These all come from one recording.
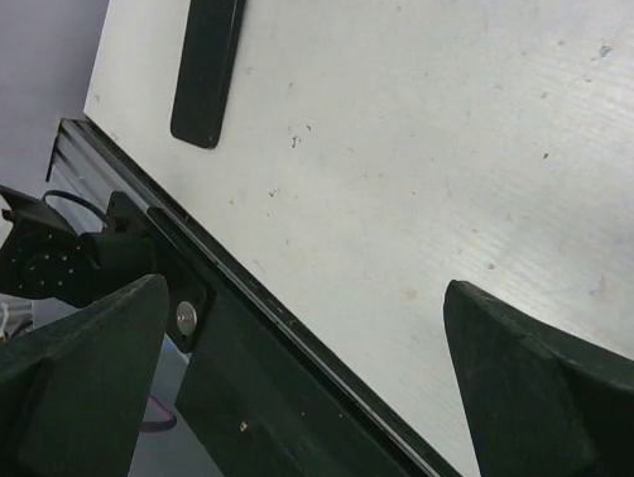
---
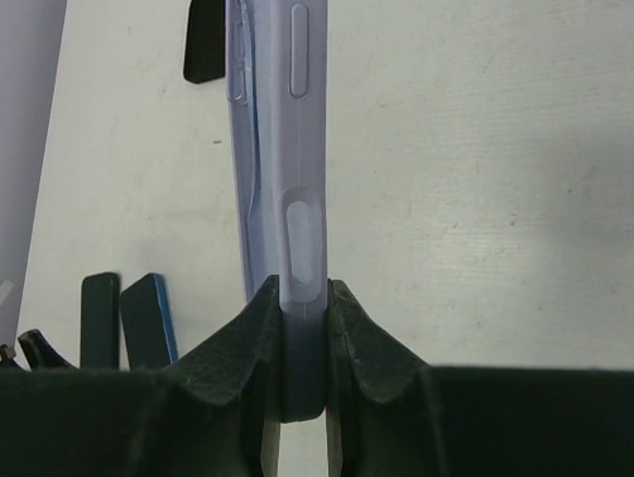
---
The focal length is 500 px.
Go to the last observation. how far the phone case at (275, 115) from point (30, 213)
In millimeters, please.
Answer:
The real-world distance between the phone case at (275, 115) and point (30, 213) is approximately 790mm.
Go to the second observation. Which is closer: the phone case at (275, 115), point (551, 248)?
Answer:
Comparing how far the phone case at (275, 115) and point (551, 248) are from the camera, the nearer is the phone case at (275, 115).
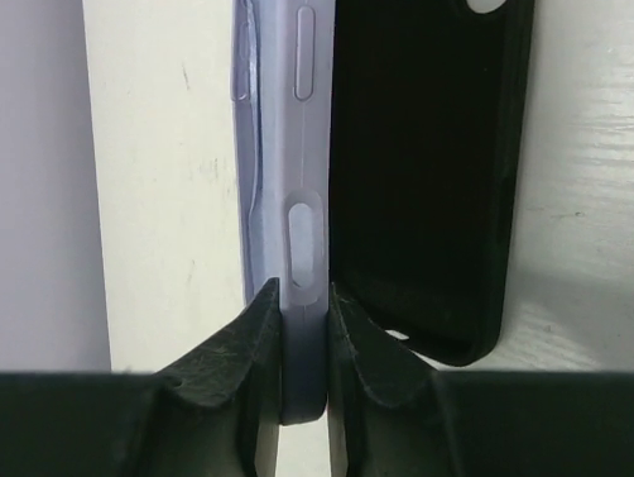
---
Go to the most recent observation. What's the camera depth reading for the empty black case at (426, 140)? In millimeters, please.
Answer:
The distance between the lens and the empty black case at (426, 140) is 163mm.
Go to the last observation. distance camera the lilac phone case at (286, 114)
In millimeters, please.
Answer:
Seen from the camera, the lilac phone case at (286, 114) lies at a depth of 103mm.
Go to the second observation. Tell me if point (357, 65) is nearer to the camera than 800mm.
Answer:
Yes.
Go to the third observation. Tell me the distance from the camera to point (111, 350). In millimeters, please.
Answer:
The camera depth at point (111, 350) is 499mm.
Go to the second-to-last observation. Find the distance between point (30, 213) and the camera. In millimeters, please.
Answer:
The camera sees point (30, 213) at a depth of 763mm.
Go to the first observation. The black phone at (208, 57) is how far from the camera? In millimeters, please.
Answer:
The camera depth at the black phone at (208, 57) is 416mm.
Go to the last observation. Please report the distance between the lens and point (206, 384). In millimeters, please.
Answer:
From where the picture was taken, point (206, 384) is about 73mm away.
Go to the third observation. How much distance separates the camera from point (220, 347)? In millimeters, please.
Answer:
Point (220, 347) appears at a camera distance of 91mm.
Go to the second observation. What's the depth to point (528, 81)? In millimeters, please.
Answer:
The photo places point (528, 81) at a depth of 305mm.
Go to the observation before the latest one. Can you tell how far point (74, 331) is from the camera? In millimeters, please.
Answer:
The photo places point (74, 331) at a depth of 608mm.
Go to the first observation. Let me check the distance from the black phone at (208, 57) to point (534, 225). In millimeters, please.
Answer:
The vector from the black phone at (208, 57) to point (534, 225) has a length of 300mm.
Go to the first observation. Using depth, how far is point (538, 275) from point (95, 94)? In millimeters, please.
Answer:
Taking depth into account, point (538, 275) and point (95, 94) are 541mm apart.
